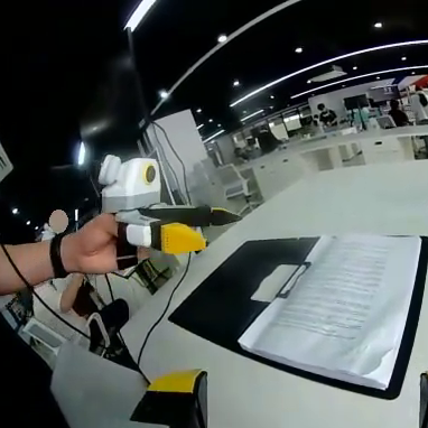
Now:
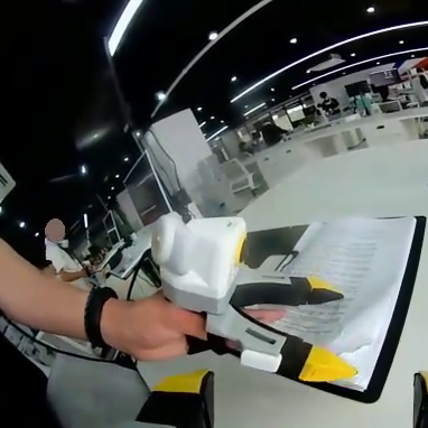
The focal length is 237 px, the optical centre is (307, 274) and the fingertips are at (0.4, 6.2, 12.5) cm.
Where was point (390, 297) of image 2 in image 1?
[403, 308]
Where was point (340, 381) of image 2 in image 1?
[361, 380]
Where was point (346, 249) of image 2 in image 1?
[358, 263]
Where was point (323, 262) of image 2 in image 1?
[336, 274]
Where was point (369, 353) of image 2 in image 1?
[388, 356]
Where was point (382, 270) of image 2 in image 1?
[393, 284]
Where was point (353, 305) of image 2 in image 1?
[370, 314]
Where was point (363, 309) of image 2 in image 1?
[380, 319]
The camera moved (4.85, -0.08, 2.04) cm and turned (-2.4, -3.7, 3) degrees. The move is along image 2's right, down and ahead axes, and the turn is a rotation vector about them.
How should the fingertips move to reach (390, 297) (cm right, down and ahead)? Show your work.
Match in image 1: (403, 308)
Lens distortion: too large to triangulate
Depth by eye ~ 25.4 cm
Right of the camera ~ 9.2 cm
Down from the camera ~ 2.6 cm
Offset = (right, down, depth) - fingertips = (9.2, 2.6, 25.4) - (0.4, 6.2, 12.5) = (8.8, -3.6, 12.9) cm
Between the fingers? no
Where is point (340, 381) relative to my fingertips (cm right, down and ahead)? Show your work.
Match in image 1: (361, 380)
Lens distortion: too large to triangulate
Depth by eye ~ 20.2 cm
Right of the camera ~ 3.0 cm
Down from the camera ~ 9.9 cm
Offset = (right, down, depth) - fingertips = (3.0, 9.9, 20.2) - (0.4, 6.2, 12.5) = (2.6, 3.7, 7.7) cm
Between the fingers? no
